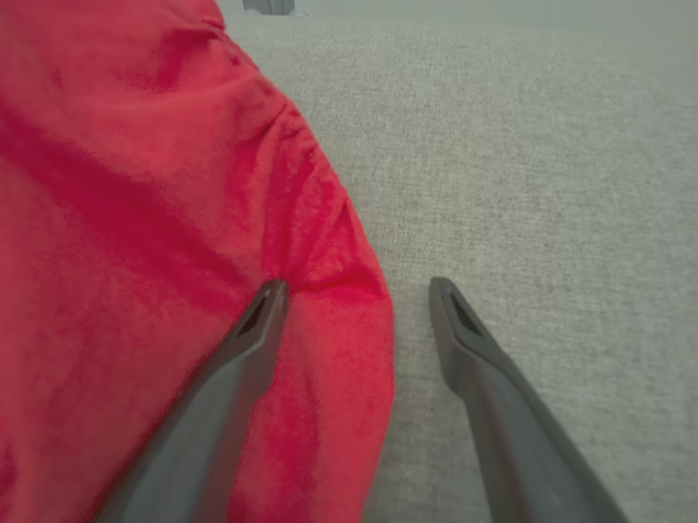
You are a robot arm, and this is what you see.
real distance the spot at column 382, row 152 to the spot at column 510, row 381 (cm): 9.6
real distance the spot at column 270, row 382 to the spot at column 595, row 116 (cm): 16.9
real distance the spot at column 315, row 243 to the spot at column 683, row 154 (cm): 15.1
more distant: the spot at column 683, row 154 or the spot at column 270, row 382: spot at column 683, row 154
